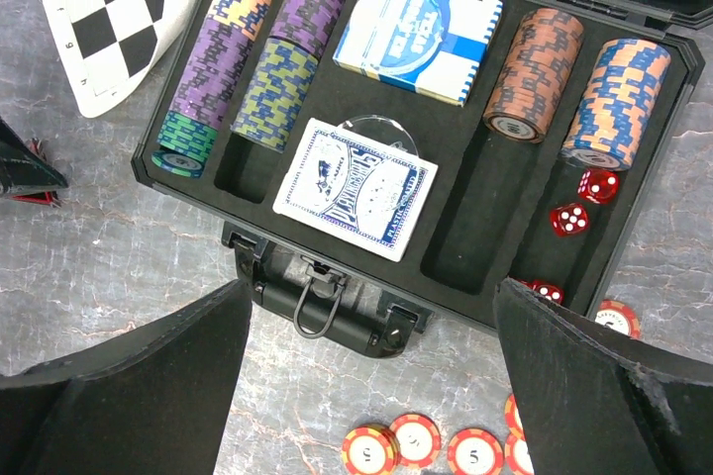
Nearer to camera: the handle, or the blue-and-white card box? The blue-and-white card box.
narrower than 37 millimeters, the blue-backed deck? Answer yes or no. No.
